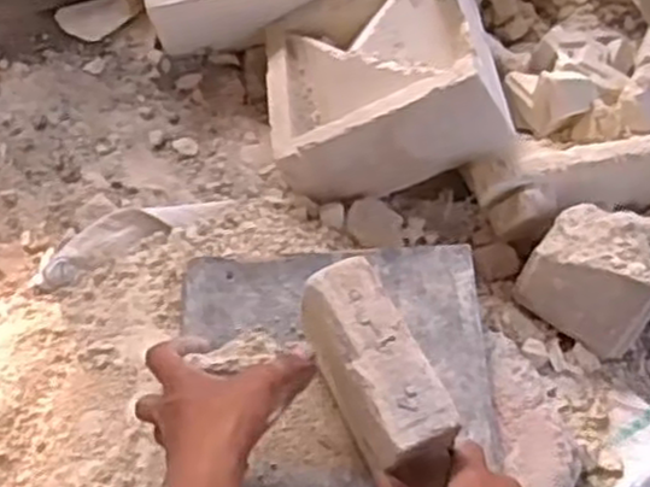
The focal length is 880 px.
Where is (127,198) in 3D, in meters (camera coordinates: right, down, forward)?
(-0.191, -0.044, 0.841)

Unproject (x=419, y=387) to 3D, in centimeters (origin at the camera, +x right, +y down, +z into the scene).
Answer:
(6.0, 9.3, 57.8)

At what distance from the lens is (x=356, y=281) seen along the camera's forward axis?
2.001ft

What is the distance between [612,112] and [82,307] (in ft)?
1.70

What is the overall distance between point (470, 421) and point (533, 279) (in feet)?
0.51

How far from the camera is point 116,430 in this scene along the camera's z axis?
674mm

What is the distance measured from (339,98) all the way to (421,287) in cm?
21.7

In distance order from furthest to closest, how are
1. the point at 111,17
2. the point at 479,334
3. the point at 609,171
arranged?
the point at 111,17 → the point at 609,171 → the point at 479,334

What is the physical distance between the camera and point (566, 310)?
29.80 inches

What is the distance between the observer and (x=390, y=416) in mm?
567

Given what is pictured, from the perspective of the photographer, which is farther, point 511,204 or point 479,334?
point 511,204

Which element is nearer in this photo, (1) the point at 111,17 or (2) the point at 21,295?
(2) the point at 21,295

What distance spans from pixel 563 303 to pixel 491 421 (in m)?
0.13

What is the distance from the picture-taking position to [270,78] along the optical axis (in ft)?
2.85

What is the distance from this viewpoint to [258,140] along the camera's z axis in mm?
878

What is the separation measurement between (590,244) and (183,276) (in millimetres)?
340

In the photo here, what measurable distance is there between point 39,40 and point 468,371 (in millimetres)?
605

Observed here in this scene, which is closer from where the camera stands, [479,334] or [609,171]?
[479,334]

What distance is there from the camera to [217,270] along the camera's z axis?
74.8 centimetres

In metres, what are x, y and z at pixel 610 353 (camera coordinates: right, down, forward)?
(0.236, 0.091, 0.748)

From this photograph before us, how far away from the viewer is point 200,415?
51.5 centimetres

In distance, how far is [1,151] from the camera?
0.89 m

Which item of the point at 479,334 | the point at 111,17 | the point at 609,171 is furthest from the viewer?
the point at 111,17
